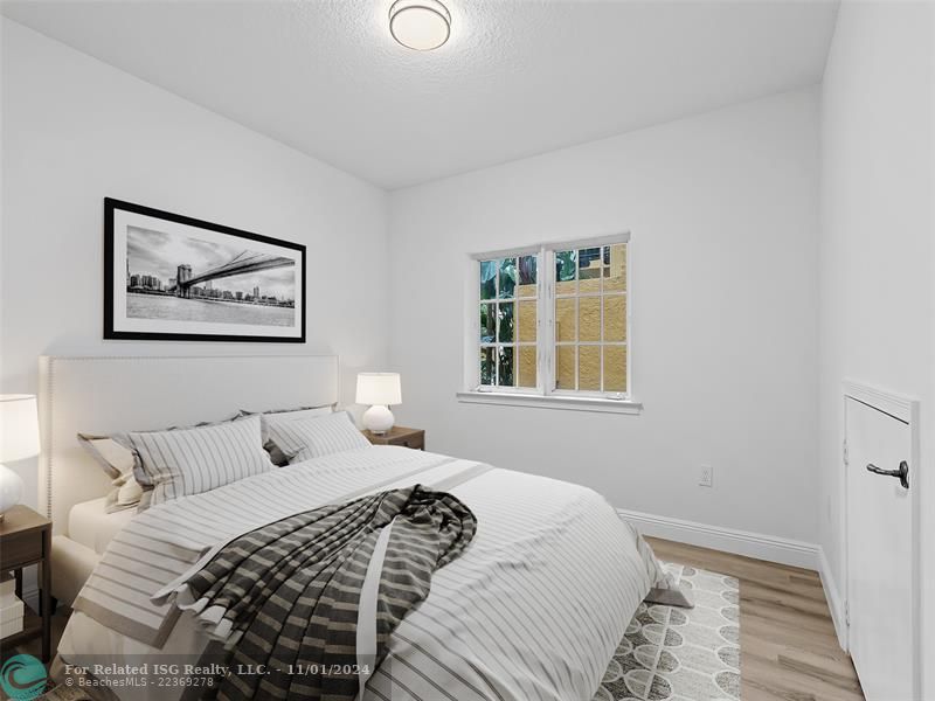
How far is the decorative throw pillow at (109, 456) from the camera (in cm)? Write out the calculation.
Edge pixels: (78, 433), (117, 477)
Physical span ≈ 27.1 cm
Apparent span = √((117 − 78)² + (477 − 433)²) = 59 px
Focal length ≈ 490 px
Distance = focal length × physical span ÷ apparent span = 490 × 27.1 ÷ 59 = 225.1 cm
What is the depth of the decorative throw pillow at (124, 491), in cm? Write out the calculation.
Edge pixels: (129, 469), (129, 508)
Physical span ≈ 17.5 cm
Apparent span = 508 − 469 = 39 px
Distance = focal length × physical span ÷ apparent span = 490 × 17.5 ÷ 39 = 219.9 cm
